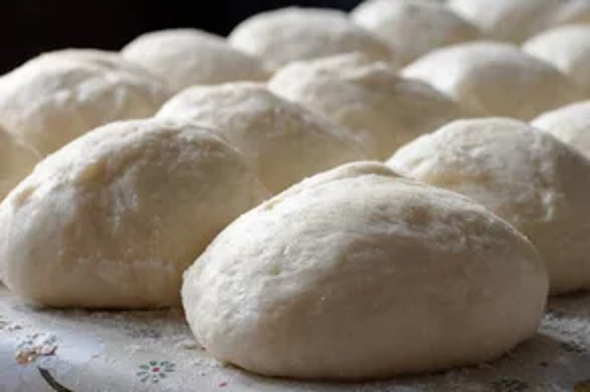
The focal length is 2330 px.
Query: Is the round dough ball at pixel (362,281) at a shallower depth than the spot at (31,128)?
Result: yes
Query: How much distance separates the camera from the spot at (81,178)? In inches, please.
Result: Measured from the camera, the spot at (81,178) is 27.1in away.
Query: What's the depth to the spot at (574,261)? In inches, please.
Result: The distance from the camera to the spot at (574,261) comes out to 28.1in.
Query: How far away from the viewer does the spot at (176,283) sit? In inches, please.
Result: From the look of it, the spot at (176,283) is 26.9in from the camera.
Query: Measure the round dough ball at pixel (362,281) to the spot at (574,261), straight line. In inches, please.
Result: The 3D distance between the round dough ball at pixel (362,281) and the spot at (574,261) comes to 3.7in.
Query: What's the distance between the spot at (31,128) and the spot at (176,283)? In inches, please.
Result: The spot at (176,283) lies at a distance from the spot at (31,128) of about 4.6in.
